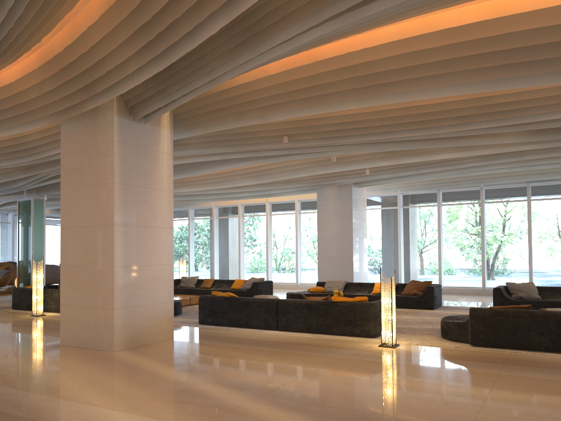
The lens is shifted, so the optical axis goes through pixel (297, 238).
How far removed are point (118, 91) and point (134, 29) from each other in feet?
4.78

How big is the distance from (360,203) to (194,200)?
7081 millimetres

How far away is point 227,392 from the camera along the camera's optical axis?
5018 mm

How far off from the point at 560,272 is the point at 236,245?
39.9ft

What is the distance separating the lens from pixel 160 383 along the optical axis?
5365 millimetres

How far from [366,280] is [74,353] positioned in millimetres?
10640

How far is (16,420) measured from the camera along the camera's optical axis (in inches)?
167

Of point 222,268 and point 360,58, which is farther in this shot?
point 222,268

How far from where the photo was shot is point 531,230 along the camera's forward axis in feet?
49.3

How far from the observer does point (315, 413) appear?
433 cm

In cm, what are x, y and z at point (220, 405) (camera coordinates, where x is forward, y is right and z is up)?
(457, -72, -157)

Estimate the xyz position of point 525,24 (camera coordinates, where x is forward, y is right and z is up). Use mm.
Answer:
(5294, 2482, 2326)

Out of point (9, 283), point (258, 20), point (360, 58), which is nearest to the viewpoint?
point (258, 20)

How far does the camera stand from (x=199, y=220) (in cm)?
2172

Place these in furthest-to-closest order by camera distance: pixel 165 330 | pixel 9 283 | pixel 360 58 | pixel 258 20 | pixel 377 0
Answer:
pixel 9 283, pixel 165 330, pixel 360 58, pixel 258 20, pixel 377 0

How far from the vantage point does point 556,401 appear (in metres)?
4.59

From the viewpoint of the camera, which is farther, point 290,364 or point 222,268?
point 222,268

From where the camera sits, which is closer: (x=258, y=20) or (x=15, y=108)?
(x=258, y=20)

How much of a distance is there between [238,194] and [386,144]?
8904 mm

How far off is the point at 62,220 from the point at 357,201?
384 inches

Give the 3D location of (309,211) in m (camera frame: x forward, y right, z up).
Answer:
(19.03, 0.49, 1.07)

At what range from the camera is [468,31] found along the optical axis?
18.2 feet

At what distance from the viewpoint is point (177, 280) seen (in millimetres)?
16341
